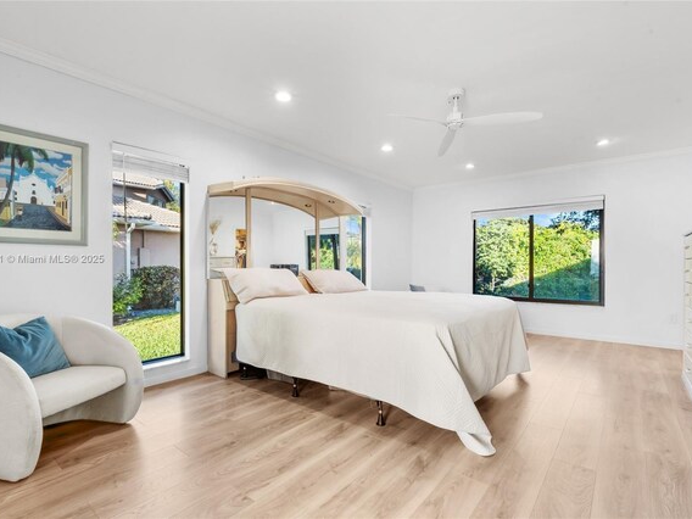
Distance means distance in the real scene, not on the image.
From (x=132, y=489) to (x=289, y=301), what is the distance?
5.42 ft

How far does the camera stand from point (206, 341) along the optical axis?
3345 mm

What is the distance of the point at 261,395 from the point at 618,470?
2291 mm

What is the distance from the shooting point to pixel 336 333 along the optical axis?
2415 millimetres

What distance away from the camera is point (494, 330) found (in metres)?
2.53

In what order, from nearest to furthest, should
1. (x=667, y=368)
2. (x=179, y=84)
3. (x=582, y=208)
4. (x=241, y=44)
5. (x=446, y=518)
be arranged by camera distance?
(x=446, y=518) → (x=241, y=44) → (x=179, y=84) → (x=667, y=368) → (x=582, y=208)

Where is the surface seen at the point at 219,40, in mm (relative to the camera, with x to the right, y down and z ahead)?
(-836, -1445, 2276)

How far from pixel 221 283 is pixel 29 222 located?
1429 millimetres

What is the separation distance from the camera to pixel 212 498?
1530 mm

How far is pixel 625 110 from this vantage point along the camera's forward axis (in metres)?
3.29

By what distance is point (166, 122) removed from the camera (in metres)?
3.08

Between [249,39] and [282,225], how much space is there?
2062mm

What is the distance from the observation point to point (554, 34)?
2.22m

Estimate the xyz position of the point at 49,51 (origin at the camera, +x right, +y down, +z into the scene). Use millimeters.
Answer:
(-2055, -1437, 2352)

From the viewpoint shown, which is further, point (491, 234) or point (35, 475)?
point (491, 234)

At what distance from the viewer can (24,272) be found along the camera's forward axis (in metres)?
2.31

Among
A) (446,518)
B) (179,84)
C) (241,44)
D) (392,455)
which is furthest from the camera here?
(179,84)

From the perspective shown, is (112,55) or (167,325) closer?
(112,55)

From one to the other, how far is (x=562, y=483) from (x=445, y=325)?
88cm

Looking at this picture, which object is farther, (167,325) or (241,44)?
(167,325)

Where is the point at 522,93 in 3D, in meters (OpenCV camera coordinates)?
(1.46, -1.38, 2.93)

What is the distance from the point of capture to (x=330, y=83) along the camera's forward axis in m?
2.80

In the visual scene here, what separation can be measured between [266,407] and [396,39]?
2688mm
